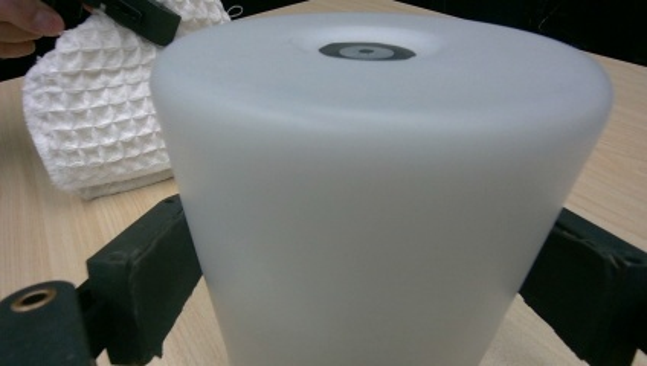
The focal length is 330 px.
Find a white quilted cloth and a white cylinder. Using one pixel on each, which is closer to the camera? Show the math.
White quilted cloth: at (93, 125), depth ≈ 19.8 cm
White cylinder: at (380, 136), depth ≈ 3.6 cm
Comparison: 3.6 < 19.8
Closer to the camera: white cylinder
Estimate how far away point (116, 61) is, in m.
0.200
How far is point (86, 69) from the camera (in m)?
0.193
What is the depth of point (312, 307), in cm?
5.1
